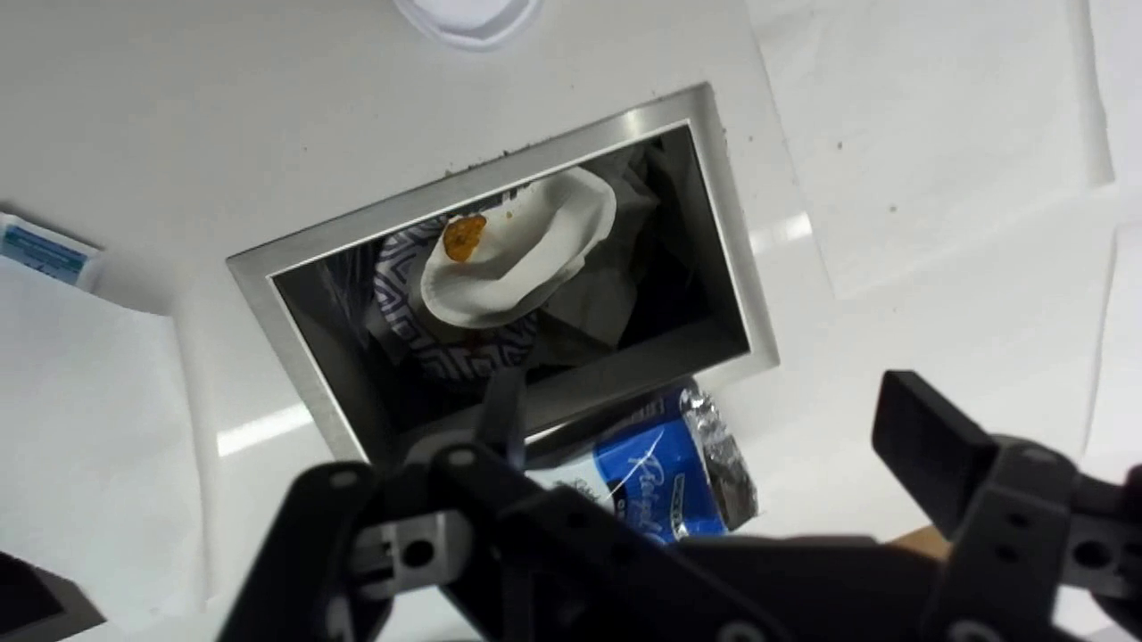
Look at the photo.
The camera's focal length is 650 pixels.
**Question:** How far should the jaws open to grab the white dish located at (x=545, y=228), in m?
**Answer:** about 0.090 m

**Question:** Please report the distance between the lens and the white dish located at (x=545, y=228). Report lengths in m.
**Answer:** about 0.513 m

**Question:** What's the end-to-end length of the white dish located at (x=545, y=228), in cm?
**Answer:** about 17.9 cm

